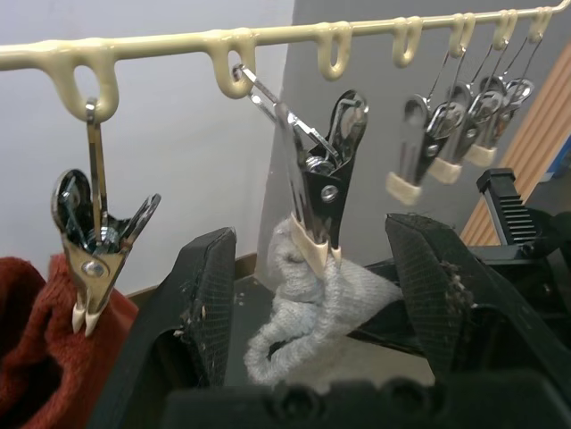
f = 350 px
Tell me the distance from the camera to point (493, 280). (in m) Return JSON.
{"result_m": 0.069}

Please report the distance between the lens and point (484, 335). (in m) Return JSON.
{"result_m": 0.067}

For this image, determine the depth of point (496, 337). (in m) Return JSON.
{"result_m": 0.065}

Is point (222, 407) nearer to the point the photo was taken from than point (217, 353)? Return JSON.
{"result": true}

camera to point (202, 306) distance pls
(in m) Return JSON.
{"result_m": 0.071}

Estimate how far from the lens point (470, 357) is. (in m) Return JSON.
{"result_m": 0.069}

